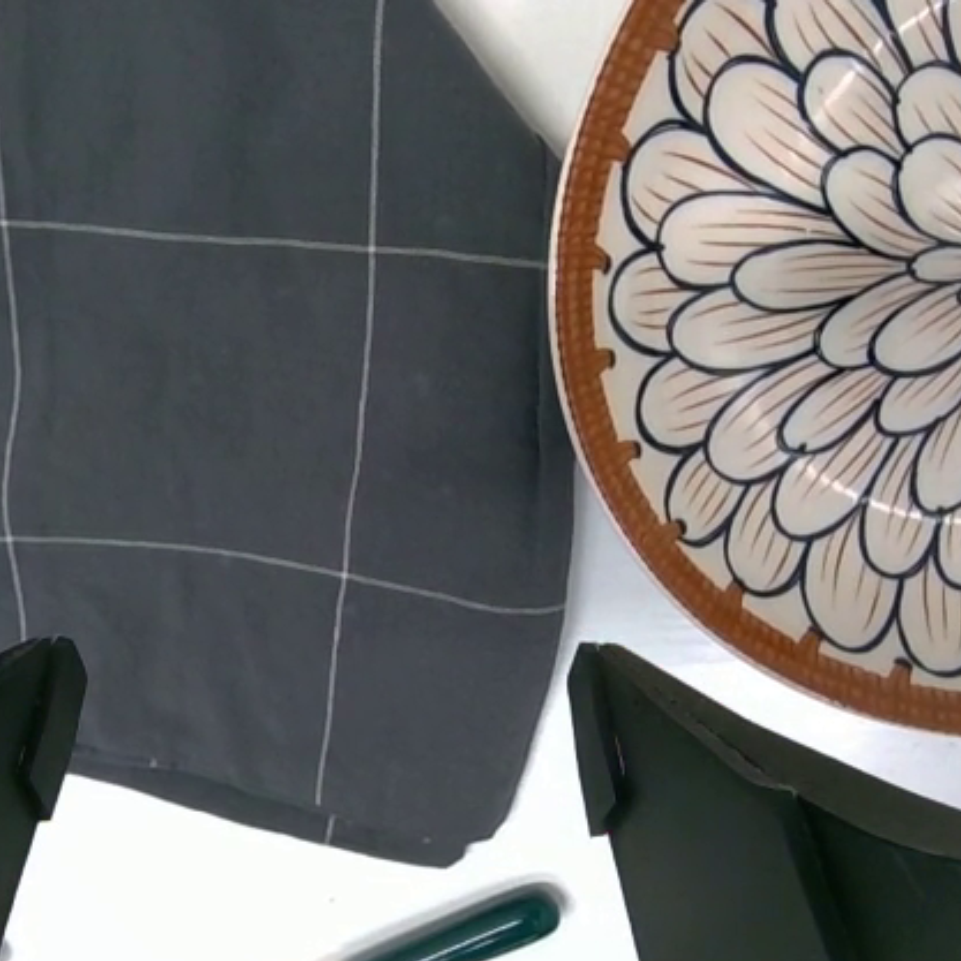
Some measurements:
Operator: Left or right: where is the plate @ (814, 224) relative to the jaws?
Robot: Right, I think.
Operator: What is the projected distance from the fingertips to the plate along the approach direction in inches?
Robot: It's 4.0 inches.
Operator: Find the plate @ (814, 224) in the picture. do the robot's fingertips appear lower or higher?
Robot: In the picture, the robot's fingertips appear lower than the plate @ (814, 224).
